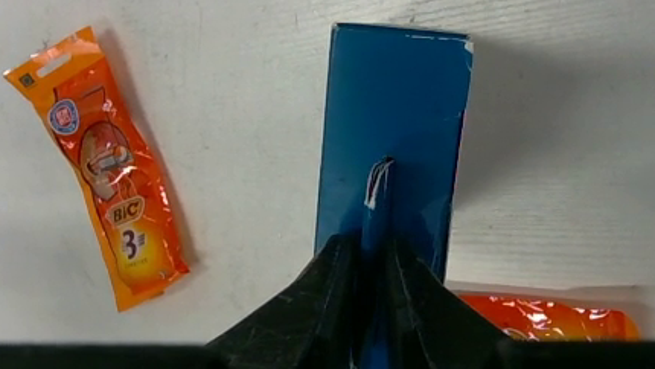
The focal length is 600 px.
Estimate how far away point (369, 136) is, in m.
0.148
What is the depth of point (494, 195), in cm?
32.5
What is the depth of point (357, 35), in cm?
14.5
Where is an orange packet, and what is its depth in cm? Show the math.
Position in the image: (66, 80)
Endpoints: (47, 50), (164, 290)
Size in the image = sqrt((164 - 47)^2 + (290 - 50)^2) = 267 px
Physical size: about 17.8 cm
Distance = focal length * physical size / size in the image = 600 * 17.8 / 267 = 40.0 cm
